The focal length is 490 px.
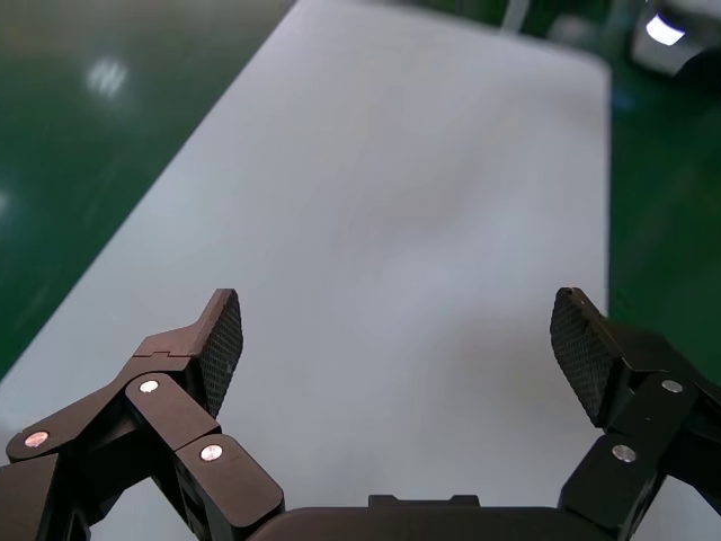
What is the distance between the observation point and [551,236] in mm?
585

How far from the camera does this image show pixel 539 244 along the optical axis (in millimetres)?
575

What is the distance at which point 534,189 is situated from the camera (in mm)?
619

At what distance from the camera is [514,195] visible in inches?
23.99

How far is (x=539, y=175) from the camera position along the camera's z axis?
2.076 ft

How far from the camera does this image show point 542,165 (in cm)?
64.3
